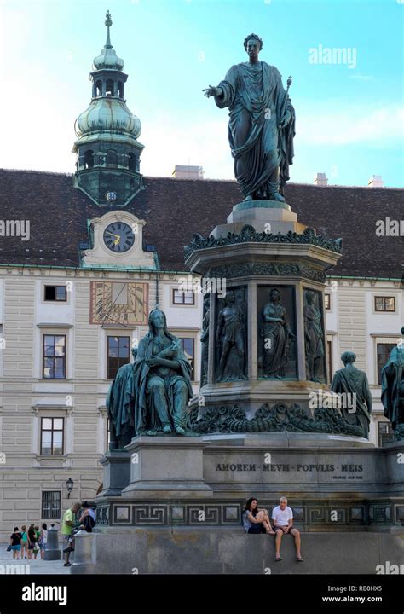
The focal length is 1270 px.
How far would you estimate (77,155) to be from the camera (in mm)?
68625

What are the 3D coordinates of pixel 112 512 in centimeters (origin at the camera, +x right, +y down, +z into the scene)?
(-123, 281, 1745)

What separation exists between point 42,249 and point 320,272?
136 ft

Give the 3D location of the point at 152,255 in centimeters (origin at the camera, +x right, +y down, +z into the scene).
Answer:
(-241, -249, 6147)

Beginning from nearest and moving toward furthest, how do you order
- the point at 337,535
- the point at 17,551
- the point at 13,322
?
the point at 337,535 → the point at 17,551 → the point at 13,322

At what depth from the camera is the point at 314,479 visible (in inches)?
739

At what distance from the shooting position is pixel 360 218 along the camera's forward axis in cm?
6556

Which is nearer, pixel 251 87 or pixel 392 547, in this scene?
pixel 392 547

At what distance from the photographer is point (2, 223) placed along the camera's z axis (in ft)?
206

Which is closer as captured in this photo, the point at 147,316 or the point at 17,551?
the point at 17,551

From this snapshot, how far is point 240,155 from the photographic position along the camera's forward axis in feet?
70.3

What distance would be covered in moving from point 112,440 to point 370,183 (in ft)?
176

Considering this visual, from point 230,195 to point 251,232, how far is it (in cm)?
4639

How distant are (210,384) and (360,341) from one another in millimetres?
43567

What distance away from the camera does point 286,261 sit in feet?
66.3

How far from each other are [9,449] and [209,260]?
40.5 metres

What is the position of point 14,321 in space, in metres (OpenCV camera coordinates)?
(-8.91, 0.67, 60.53)

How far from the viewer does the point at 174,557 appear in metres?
17.0

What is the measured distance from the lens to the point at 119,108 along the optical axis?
6900 centimetres

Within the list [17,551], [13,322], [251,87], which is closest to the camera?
[251,87]

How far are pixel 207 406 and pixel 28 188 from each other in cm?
4653

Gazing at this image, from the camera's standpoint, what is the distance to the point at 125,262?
61312mm
